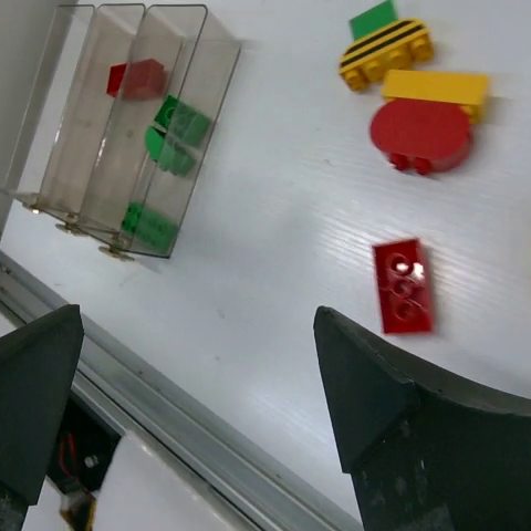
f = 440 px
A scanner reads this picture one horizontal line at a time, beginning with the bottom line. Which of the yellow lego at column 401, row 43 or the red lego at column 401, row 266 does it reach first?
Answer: the red lego
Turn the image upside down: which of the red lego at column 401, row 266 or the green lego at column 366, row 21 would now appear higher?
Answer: the red lego
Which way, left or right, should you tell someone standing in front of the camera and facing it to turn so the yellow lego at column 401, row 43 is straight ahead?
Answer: left
